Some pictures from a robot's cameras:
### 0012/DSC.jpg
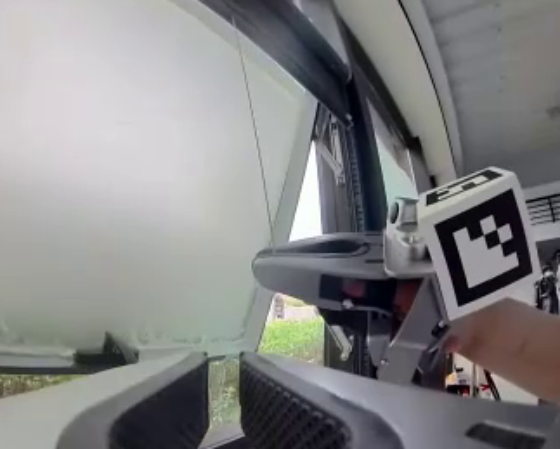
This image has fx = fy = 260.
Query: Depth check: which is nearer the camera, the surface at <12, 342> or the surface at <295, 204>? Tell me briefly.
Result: Going with the surface at <12, 342>.
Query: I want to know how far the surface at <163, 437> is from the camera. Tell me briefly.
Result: Somewhere near 6.7 cm.
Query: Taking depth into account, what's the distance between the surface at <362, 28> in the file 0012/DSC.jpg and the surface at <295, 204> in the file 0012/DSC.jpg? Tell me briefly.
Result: 122.2 cm
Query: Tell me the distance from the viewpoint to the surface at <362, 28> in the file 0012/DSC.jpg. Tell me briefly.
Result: The depth is 124.5 cm.
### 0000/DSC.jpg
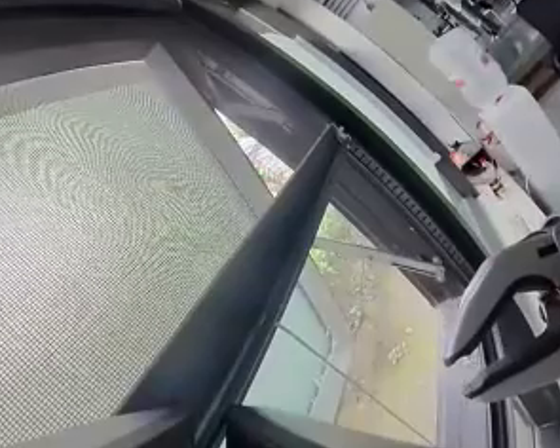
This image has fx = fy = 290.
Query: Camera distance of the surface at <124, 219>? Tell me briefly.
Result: It's roughly 33.7 cm from the lens.
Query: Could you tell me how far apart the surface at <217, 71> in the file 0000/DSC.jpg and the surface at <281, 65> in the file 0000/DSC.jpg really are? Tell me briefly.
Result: About 11.6 cm.
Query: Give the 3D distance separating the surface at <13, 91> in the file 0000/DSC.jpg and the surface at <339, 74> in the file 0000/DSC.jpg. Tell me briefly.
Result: It's about 197.3 cm.
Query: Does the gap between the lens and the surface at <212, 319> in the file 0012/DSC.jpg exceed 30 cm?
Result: yes
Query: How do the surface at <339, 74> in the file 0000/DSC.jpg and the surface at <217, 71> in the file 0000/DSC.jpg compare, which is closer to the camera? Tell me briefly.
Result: The surface at <217, 71> in the file 0000/DSC.jpg is nearer the lens.
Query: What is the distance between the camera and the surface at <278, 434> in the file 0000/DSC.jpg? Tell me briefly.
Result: I'd estimate 7.2 cm.
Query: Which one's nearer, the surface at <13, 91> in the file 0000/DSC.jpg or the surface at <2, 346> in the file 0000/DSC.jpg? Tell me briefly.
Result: Should be the surface at <2, 346> in the file 0000/DSC.jpg.
